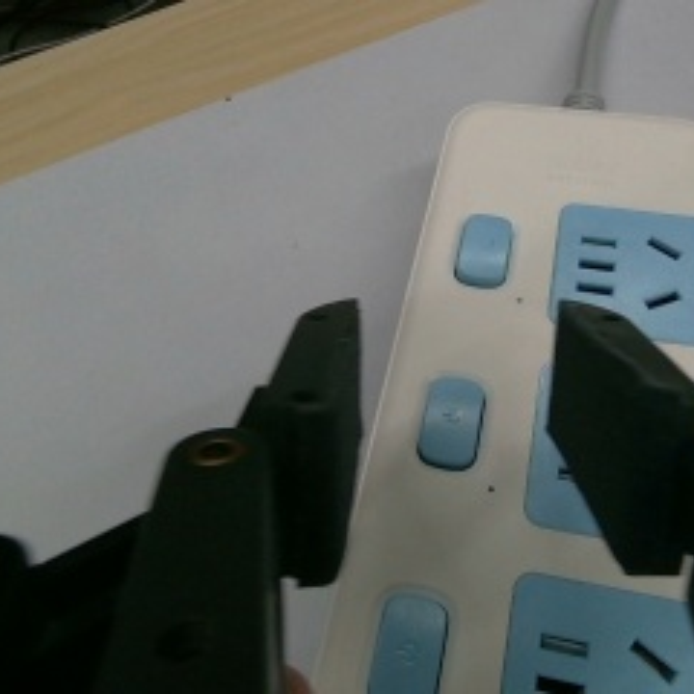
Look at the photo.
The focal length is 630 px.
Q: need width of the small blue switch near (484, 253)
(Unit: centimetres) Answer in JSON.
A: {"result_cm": 1.0}
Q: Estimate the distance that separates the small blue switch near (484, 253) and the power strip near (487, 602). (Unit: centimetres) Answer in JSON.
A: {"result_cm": 7.4}
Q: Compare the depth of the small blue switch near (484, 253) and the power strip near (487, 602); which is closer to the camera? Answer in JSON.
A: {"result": "power strip"}
